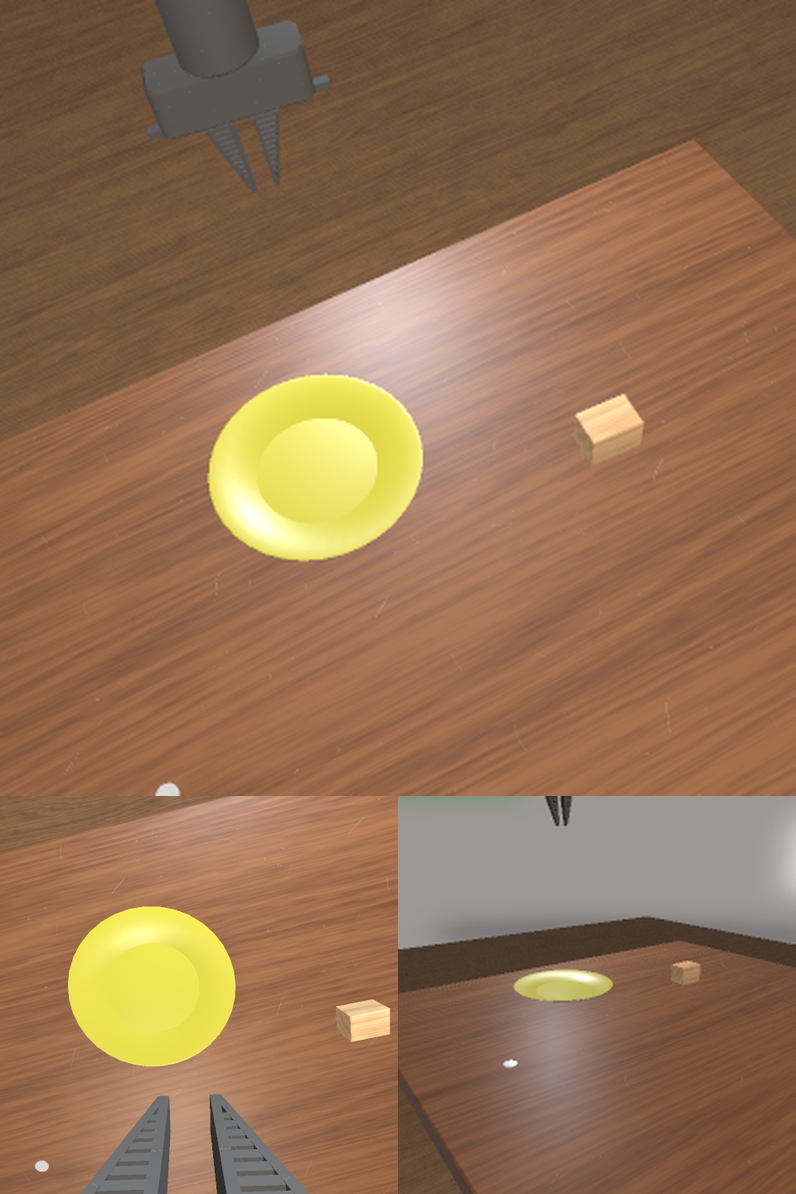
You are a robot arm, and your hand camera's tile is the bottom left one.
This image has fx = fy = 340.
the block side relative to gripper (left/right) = right
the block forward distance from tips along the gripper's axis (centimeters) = 29.3
